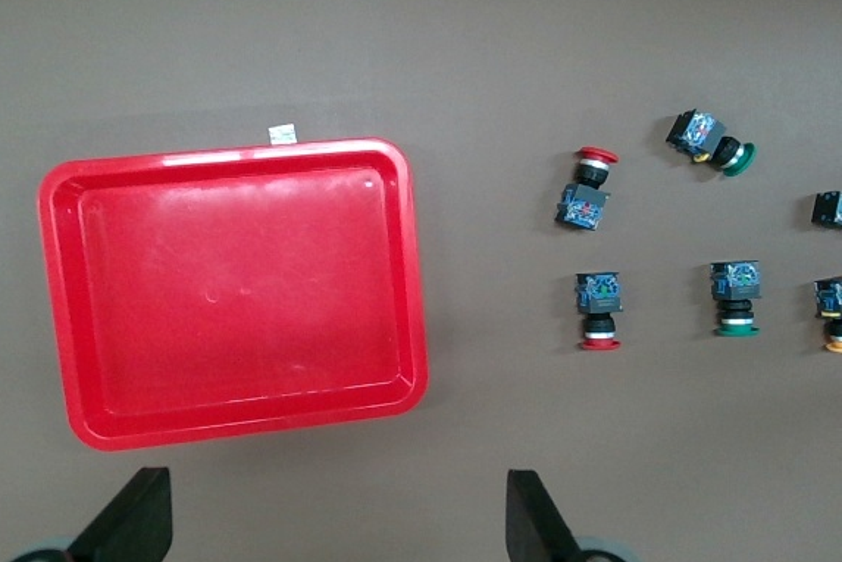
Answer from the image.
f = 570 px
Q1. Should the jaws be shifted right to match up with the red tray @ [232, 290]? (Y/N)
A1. N

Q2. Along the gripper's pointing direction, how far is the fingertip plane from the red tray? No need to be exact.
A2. 399 millimeters or so.

